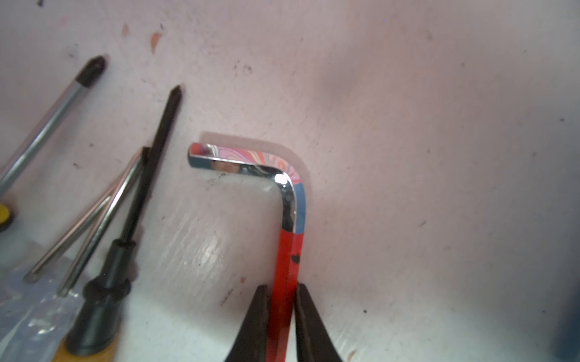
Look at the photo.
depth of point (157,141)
Its depth is about 85 millimeters.
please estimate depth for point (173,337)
Close to 99 millimeters.
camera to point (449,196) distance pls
I'd say 94 millimeters.
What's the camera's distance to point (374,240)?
Around 96 millimeters.
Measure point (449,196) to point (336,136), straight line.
Roughly 60 millimeters.
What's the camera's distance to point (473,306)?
I'd estimate 100 millimeters.
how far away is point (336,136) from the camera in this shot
I'd estimate 91 millimeters.
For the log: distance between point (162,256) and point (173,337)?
I'd say 39 millimeters.
